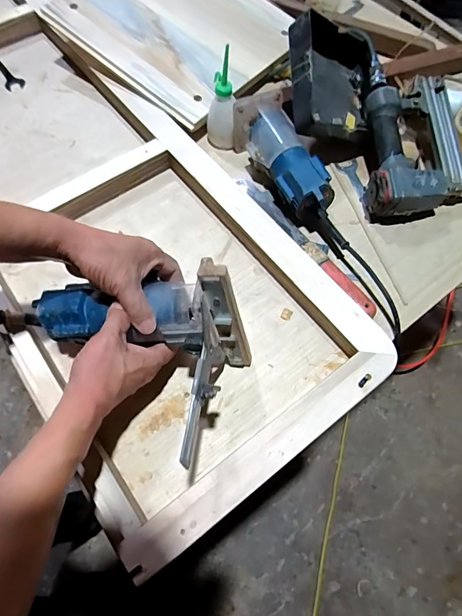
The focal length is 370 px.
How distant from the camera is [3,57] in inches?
29.90

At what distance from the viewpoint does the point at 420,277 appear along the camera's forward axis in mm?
522

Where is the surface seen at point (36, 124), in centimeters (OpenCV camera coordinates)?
(-34.7, -32.8, 69.8)

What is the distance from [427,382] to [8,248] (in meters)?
1.256

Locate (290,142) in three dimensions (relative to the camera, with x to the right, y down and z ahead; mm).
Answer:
(90, -246, 564)

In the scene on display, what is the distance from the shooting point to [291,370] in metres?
0.477

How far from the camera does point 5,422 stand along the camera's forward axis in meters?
1.226

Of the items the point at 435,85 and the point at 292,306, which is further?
the point at 435,85

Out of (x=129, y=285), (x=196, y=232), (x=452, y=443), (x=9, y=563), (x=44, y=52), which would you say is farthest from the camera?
(x=452, y=443)

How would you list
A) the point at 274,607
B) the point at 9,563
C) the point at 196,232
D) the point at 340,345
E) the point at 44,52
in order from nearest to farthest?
the point at 9,563 → the point at 340,345 → the point at 196,232 → the point at 44,52 → the point at 274,607

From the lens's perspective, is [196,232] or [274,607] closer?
[196,232]

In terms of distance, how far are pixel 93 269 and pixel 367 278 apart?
1.207ft

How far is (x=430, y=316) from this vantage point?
4.147 ft

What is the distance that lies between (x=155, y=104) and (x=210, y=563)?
1114mm

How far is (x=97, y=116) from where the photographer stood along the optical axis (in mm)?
688

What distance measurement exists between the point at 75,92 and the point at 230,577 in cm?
120.0

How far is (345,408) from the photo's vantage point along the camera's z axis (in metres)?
0.423

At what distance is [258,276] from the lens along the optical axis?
543 mm

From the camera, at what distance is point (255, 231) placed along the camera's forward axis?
530mm

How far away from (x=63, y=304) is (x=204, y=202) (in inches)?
10.67

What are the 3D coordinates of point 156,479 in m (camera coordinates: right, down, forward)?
(-0.086, 0.198, 0.429)

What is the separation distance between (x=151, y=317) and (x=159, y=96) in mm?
424

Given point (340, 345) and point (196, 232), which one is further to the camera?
point (196, 232)
